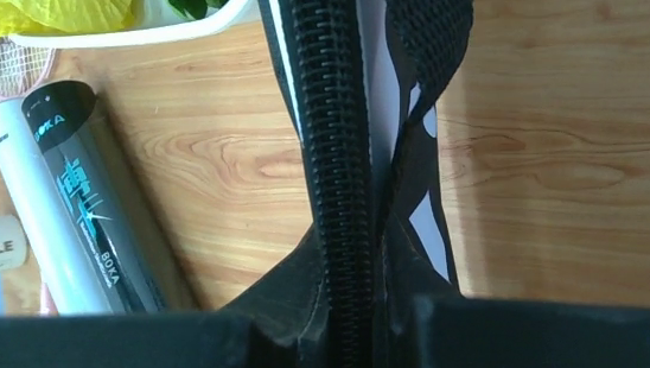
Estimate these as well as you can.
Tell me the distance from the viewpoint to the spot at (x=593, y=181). approx. 252 millimeters
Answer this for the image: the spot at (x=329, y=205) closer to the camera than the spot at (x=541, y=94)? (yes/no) yes
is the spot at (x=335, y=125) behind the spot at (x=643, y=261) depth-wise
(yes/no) no
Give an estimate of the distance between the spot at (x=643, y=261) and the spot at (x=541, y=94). approx. 98 millimeters
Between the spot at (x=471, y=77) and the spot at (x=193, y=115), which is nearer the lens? the spot at (x=471, y=77)
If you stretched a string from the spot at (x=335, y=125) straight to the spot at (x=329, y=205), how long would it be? approx. 13 millimeters
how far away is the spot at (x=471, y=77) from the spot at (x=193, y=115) approx. 251 millimeters
